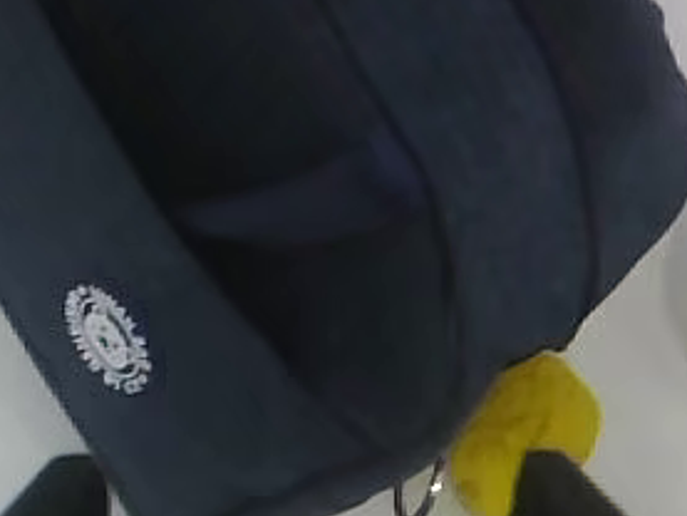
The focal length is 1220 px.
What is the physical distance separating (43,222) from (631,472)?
0.274 m

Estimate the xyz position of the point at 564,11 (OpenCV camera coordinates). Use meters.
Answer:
(0.050, -0.057, 0.280)

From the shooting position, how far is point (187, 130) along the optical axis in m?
0.281

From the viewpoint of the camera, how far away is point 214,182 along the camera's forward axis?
281 millimetres

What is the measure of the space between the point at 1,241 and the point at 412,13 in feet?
0.529

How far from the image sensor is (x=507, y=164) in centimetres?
25.5

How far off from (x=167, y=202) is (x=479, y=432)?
0.182m

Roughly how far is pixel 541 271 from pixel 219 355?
0.276 ft

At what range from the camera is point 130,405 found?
0.342 metres

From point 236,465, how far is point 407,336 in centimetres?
8.8

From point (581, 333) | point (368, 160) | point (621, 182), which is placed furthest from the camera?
point (581, 333)

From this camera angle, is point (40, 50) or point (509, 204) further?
point (40, 50)

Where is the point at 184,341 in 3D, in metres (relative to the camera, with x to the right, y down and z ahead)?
(-0.040, 0.021, 0.307)

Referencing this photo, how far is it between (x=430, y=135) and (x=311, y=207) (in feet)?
0.104

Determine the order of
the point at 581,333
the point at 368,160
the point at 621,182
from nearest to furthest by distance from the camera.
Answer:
the point at 368,160, the point at 621,182, the point at 581,333

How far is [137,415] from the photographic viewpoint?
34.2 cm

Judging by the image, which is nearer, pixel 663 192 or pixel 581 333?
pixel 663 192

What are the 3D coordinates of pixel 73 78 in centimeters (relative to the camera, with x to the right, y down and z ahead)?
(-6.5, -4.3, 28.9)

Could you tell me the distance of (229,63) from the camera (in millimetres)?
264

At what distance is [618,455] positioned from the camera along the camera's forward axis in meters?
0.495

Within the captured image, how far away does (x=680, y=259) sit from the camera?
546 mm

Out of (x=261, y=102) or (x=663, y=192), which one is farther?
(x=663, y=192)

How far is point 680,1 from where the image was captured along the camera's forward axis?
0.603 m
